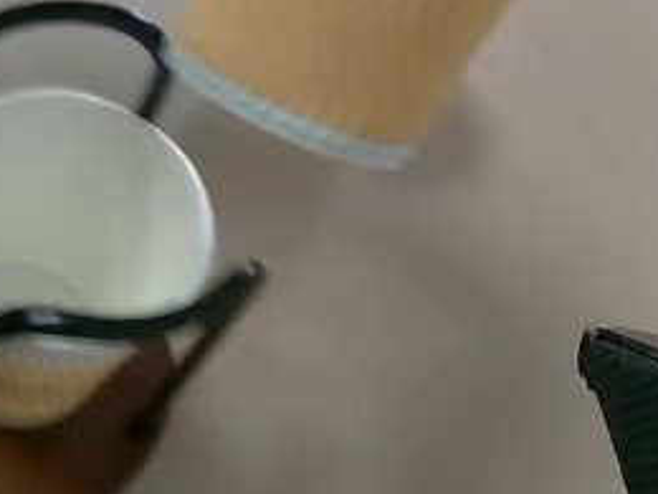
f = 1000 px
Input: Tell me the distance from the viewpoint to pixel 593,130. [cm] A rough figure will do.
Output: 49 cm
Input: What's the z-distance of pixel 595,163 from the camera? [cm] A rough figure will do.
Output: 48 cm
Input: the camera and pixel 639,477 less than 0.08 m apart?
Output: no
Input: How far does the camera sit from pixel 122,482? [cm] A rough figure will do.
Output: 30 cm
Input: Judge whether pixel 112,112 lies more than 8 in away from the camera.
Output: yes
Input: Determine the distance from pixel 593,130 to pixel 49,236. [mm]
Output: 290 mm
